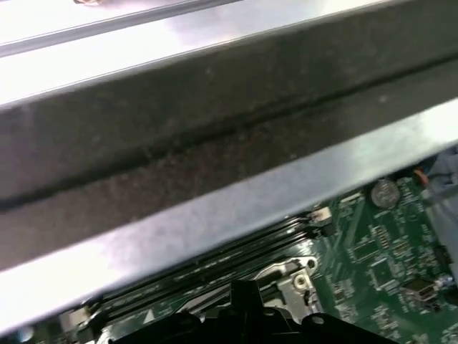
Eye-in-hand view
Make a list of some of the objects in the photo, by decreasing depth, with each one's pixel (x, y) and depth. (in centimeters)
metal rail: [33, 64]; 19.0 cm
green circuit board: [364, 266]; 18.7 cm
metal rail: [60, 280]; 2.5 cm

